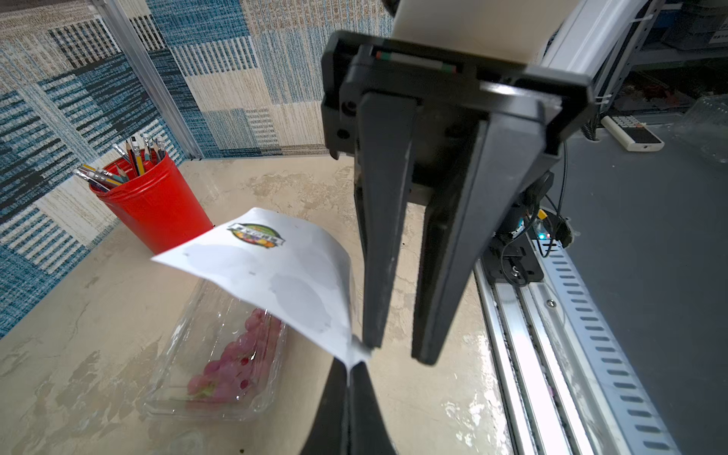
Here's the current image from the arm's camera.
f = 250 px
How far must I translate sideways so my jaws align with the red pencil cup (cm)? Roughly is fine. left by 30
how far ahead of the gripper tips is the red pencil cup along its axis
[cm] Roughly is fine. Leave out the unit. 30
